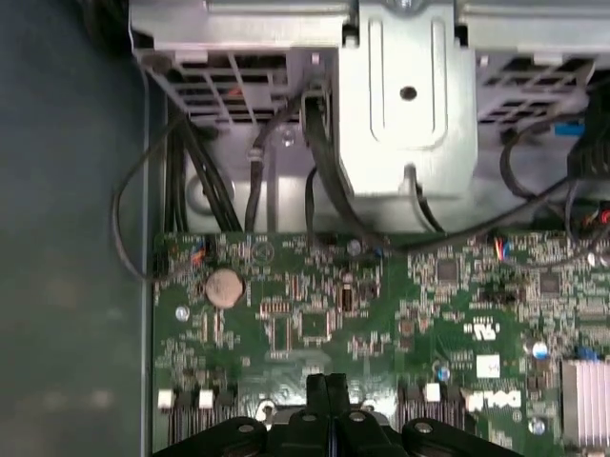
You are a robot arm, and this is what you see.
### Say the depth of pixel (353, 151).
13.1cm

### Pixel (227, 240) — depth?
21.1cm

### Pixel (227, 226) is how far from the camera?
22.0cm

### depth from camera for pixel (469, 174)
13.0cm

